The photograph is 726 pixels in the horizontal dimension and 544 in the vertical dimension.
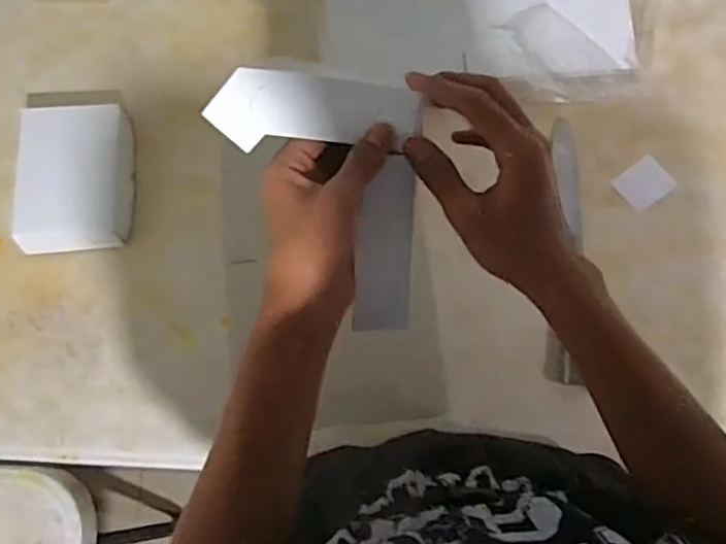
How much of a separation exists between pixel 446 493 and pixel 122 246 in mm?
496

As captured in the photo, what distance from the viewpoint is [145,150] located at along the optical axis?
0.818 meters

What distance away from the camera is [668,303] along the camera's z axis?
748 millimetres

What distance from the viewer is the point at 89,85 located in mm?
840

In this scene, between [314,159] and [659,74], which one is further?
[659,74]

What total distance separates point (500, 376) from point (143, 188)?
47.4 cm

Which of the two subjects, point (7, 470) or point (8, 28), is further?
point (8, 28)

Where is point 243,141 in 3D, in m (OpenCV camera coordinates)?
(-0.078, -0.086, 0.433)

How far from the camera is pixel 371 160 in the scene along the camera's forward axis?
419 mm

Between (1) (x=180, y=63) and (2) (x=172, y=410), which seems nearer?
(2) (x=172, y=410)

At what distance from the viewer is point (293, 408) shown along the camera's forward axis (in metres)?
0.414

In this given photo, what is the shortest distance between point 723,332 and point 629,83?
0.304 m

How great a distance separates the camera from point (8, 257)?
0.783 m

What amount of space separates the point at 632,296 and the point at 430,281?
224 millimetres

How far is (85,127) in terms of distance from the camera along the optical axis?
0.768 m

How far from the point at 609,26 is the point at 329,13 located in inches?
12.86

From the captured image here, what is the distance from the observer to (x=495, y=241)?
425 mm

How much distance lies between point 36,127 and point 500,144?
1.937ft

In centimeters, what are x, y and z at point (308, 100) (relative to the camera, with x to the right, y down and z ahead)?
(-3.5, -11.0, 42.3)

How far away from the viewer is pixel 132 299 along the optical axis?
75.9 cm

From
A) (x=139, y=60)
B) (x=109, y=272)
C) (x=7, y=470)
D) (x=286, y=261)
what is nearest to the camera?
(x=286, y=261)

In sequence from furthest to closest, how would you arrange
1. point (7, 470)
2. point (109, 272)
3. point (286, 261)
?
point (109, 272) → point (7, 470) → point (286, 261)

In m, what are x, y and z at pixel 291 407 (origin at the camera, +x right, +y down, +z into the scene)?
(-0.045, 0.085, 0.413)
